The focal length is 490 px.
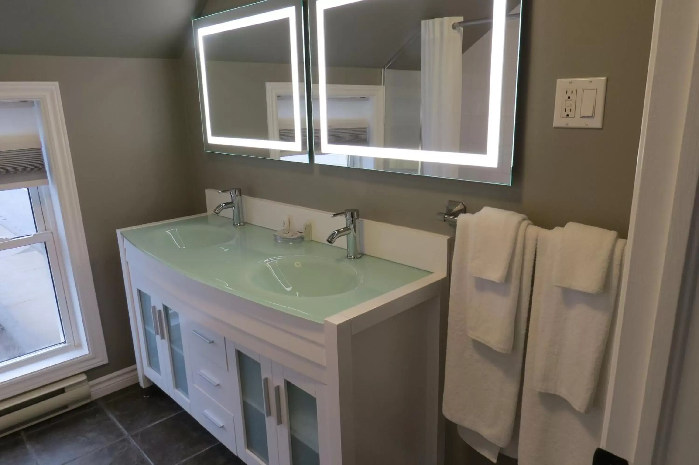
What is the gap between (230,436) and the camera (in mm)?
1739

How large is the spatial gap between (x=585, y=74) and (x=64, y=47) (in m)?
1.94

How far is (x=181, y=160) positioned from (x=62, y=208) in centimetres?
58

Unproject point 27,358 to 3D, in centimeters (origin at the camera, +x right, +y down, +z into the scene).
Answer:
(-147, 57, 224)

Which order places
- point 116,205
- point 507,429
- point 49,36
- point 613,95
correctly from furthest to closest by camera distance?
point 116,205 → point 49,36 → point 507,429 → point 613,95

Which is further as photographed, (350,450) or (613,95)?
(350,450)

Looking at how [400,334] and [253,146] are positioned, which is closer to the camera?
[400,334]

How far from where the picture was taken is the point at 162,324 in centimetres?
196

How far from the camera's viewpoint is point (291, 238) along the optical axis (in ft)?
6.09

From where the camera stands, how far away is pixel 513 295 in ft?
3.92

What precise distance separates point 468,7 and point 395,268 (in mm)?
766

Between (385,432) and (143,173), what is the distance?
167 centimetres

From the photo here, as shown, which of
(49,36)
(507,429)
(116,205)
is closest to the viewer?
(507,429)

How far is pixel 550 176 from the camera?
1.21m

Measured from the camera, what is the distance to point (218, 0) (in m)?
2.07

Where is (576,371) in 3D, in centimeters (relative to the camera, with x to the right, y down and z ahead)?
(51, 31, 111)

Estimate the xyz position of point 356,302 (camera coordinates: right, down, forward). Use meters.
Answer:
(0.02, 0.18, 1.29)

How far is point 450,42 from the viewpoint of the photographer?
1316mm

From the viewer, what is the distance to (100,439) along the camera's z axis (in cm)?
208

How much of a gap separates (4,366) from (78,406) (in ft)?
1.19

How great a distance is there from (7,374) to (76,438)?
16.8 inches

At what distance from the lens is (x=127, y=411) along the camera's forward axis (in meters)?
2.26

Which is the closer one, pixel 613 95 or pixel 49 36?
pixel 613 95
